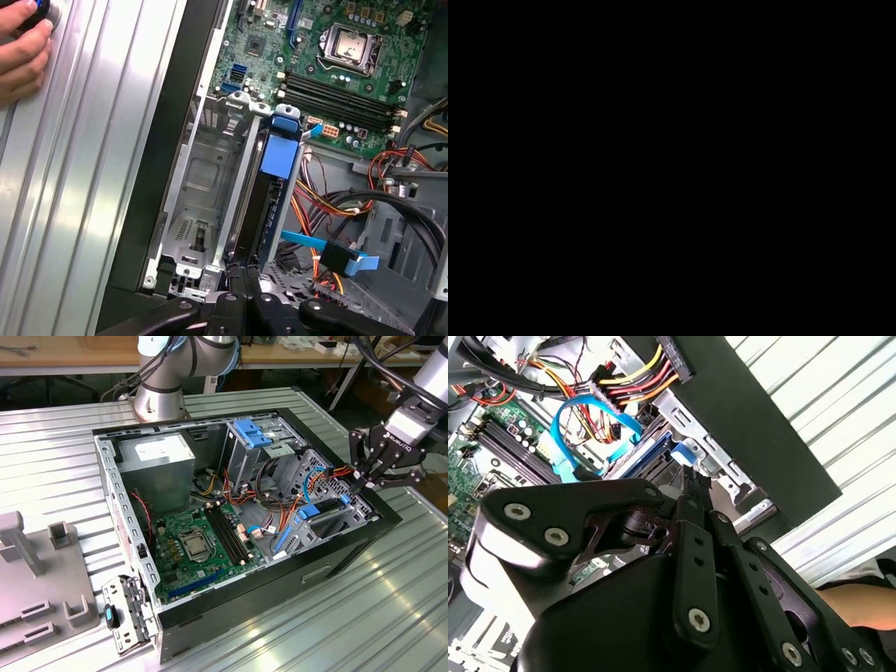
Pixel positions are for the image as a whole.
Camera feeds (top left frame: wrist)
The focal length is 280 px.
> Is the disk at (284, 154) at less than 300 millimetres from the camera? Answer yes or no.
yes
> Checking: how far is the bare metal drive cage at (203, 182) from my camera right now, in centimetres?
Close to 34.4 centimetres.
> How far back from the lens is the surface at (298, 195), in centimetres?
Its depth is about 29.2 centimetres.
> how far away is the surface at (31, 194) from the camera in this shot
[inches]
Maybe 13.2 inches.
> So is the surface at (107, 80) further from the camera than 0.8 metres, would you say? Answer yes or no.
no
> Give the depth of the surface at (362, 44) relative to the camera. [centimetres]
Depth: 32.9 centimetres.
